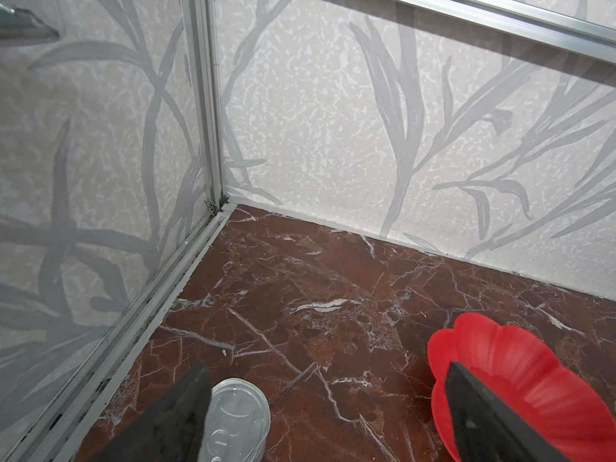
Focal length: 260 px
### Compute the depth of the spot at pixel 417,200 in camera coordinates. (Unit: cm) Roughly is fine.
53 centimeters.

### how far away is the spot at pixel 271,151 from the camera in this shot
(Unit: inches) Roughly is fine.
21 inches.

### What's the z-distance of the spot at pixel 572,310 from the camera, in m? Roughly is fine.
0.49 meters.

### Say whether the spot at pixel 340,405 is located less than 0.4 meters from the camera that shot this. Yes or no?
Yes.

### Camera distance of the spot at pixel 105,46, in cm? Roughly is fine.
30 centimeters.

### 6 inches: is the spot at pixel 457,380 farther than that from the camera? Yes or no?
No.

